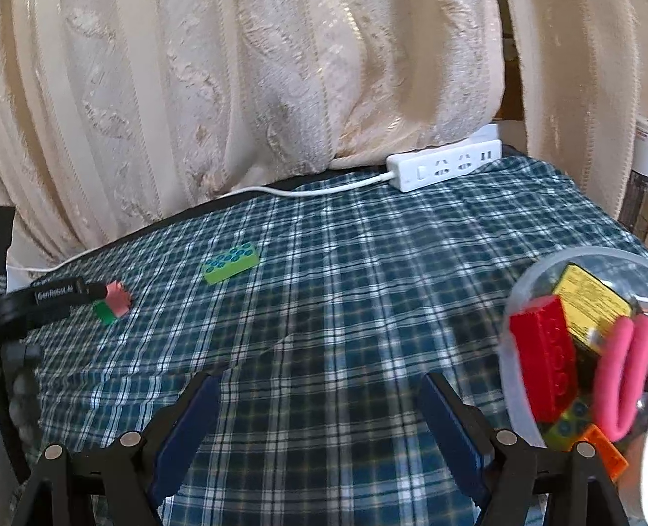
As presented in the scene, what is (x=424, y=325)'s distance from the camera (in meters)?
0.205

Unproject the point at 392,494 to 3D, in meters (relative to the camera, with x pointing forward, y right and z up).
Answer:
(0.121, 0.036, -0.118)

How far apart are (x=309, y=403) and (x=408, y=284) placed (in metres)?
0.124

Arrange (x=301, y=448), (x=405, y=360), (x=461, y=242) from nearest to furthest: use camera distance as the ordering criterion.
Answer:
(x=301, y=448) → (x=405, y=360) → (x=461, y=242)

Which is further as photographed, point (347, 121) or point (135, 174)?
point (135, 174)

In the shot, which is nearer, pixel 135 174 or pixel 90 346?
pixel 90 346

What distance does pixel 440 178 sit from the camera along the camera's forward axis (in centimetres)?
37.9

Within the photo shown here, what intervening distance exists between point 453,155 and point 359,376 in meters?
0.321

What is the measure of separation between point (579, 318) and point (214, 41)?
50.7 centimetres

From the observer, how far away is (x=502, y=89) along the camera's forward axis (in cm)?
31.3

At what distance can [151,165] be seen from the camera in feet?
1.465

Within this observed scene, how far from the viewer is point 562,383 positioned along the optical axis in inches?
4.54

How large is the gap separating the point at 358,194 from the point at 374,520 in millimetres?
360

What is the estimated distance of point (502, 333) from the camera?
0.488 ft

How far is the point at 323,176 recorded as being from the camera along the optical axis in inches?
17.94

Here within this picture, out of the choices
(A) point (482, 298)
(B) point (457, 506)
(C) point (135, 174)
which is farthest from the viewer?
(C) point (135, 174)

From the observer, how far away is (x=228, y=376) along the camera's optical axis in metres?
0.207

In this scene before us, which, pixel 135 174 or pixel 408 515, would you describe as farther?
pixel 135 174

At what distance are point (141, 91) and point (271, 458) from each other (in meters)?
0.513

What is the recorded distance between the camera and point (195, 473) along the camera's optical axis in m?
0.147

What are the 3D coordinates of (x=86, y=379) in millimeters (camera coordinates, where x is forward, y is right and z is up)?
(229, -248, -114)

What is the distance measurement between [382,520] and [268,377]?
0.400ft

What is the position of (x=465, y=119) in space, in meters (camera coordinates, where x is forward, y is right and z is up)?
(0.322, 0.175, 0.183)
